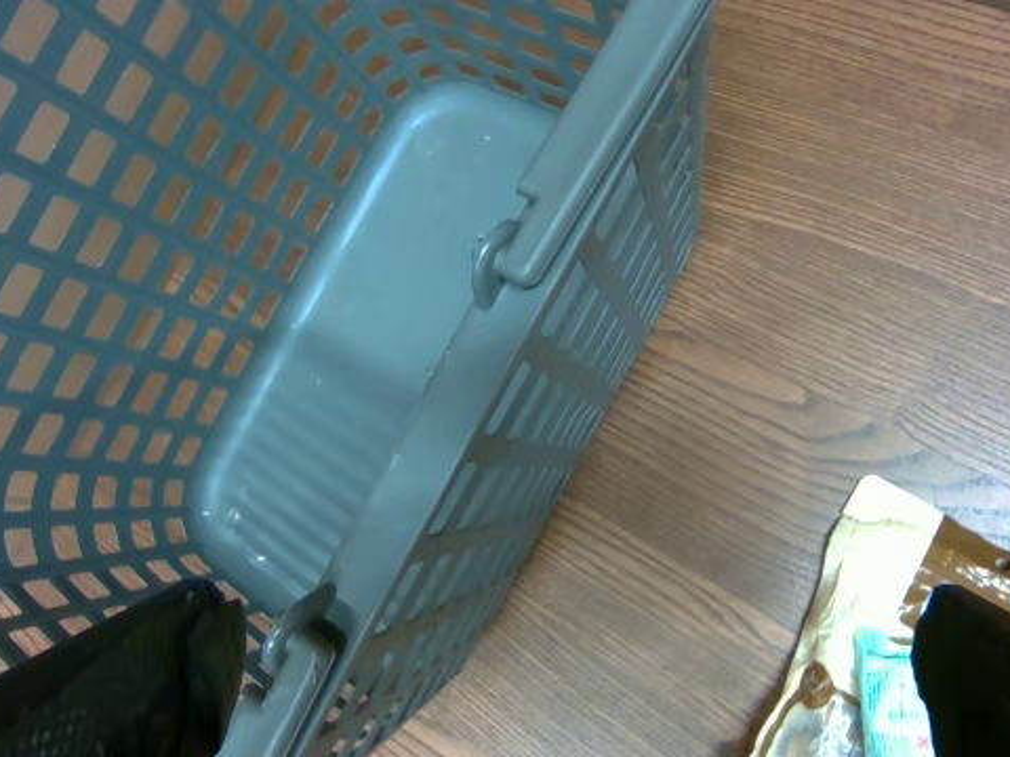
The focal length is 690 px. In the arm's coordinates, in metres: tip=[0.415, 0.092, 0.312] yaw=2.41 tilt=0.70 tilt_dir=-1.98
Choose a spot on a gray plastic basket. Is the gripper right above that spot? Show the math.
Gray plastic basket: at (293, 228)
Where the gripper would land: (700, 545)
Error right in the picture ≈ -0.247 m
Error up in the picture ≈ 0.195 m
Picture right, in the arm's axes = (cos(yaw), sin(yaw)) = (cos(2.41), sin(2.41)) = (-0.744, 0.668)
Picture up, in the arm's axes = (-sin(yaw), cos(yaw)) = (-0.668, -0.744)
Move = error right * picture right + error up * picture up = -0.247 * (-0.744, 0.668) + 0.195 * (-0.668, -0.744) = (0.054, -0.310) m
Goal = tip + move = (0.415, 0.092) + (0.054, -0.310) = (0.469, -0.218) m
Distance to move = sqrt(0.054^2 + (-0.310)^2) = 0.315 m
Lined up (within 0.02 m)? 0.315 >= 0.02, so no
